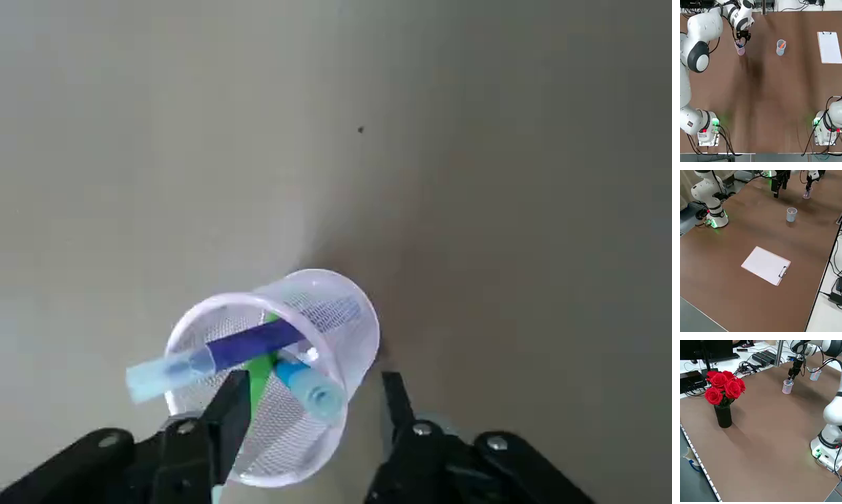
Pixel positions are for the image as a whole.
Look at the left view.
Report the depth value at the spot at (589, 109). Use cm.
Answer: Approx. 21.0 centimetres
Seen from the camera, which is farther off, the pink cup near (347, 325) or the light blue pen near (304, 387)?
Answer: The pink cup
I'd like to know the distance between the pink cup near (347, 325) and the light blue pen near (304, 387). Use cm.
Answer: Approx. 4.4 centimetres
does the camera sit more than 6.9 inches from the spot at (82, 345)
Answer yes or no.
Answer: Yes
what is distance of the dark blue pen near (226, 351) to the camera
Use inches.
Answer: Approx. 7.6 inches
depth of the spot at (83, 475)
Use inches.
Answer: Approx. 3.5 inches
